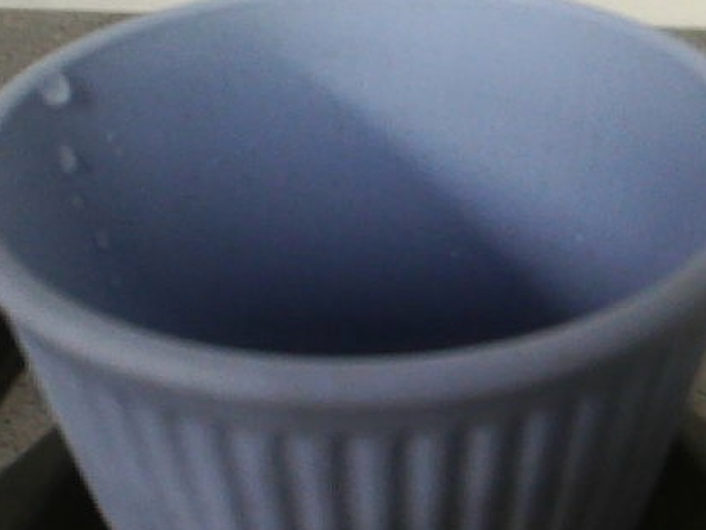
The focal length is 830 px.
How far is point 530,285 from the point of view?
0.120 meters

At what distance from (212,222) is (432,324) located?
0.040 meters

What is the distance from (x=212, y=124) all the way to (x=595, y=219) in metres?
0.052

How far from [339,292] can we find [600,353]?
3.14 inches

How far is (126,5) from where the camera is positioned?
40.7cm

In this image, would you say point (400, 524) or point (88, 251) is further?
point (88, 251)

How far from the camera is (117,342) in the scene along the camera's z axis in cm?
5.8

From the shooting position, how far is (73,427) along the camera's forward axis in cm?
7.1

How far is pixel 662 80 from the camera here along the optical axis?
91 millimetres

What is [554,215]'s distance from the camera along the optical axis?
0.112 m

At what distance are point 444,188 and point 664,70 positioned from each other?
39mm

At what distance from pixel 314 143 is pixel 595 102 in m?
0.040

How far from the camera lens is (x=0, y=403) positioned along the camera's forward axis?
0.259 meters

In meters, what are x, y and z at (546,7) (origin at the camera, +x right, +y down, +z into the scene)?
(0.024, -0.032, 0.102)

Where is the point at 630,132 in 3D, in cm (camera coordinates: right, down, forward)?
(3.3, -1.6, 9.7)

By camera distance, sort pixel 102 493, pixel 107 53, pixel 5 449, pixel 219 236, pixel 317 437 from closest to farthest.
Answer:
pixel 317 437, pixel 102 493, pixel 107 53, pixel 219 236, pixel 5 449

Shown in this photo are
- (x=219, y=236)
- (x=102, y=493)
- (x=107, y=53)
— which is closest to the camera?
(x=102, y=493)

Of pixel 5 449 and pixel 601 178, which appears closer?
pixel 601 178

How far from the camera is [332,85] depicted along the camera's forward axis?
0.379 ft

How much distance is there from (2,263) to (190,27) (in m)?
0.050

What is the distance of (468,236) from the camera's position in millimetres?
124

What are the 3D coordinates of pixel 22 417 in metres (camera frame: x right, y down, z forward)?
(-0.098, 0.045, 0.254)
